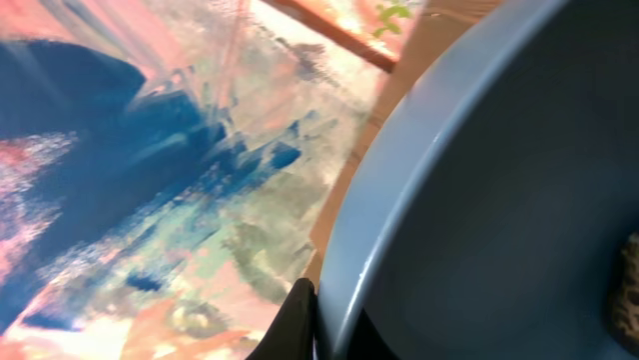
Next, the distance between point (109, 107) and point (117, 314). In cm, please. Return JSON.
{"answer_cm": 40.1}
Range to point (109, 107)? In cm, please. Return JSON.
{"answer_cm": 43.2}
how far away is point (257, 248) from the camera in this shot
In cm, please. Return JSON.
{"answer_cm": 66.1}
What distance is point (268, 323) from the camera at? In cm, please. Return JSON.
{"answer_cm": 77.8}
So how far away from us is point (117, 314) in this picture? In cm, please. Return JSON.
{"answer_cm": 60.3}
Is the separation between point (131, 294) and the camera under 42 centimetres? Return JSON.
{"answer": false}
